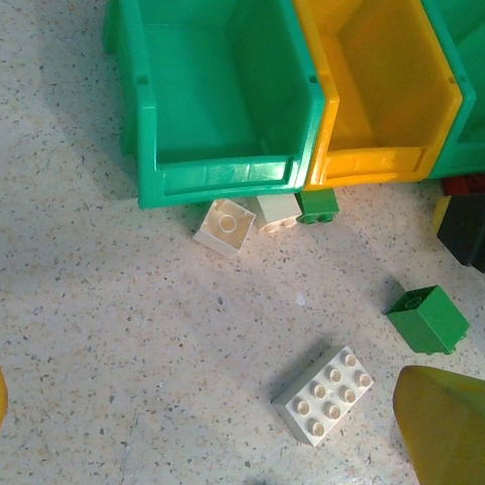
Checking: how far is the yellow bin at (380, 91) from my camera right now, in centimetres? 34.2 centimetres
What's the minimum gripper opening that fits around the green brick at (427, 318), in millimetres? 43 millimetres
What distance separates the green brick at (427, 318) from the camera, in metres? 0.282 metres
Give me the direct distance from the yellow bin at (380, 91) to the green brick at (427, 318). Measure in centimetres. 19.7 centimetres
